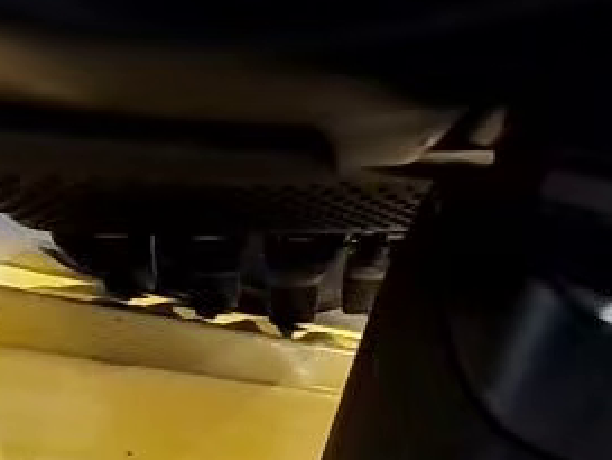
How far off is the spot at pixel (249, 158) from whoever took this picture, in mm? 64 millimeters
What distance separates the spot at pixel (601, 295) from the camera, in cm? 5.3 centimeters
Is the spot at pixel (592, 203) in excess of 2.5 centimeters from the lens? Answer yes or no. Yes
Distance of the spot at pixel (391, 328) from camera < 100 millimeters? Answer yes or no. Yes
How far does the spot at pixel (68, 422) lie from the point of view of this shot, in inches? 3.9 inches
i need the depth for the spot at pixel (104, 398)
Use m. 0.102 meters
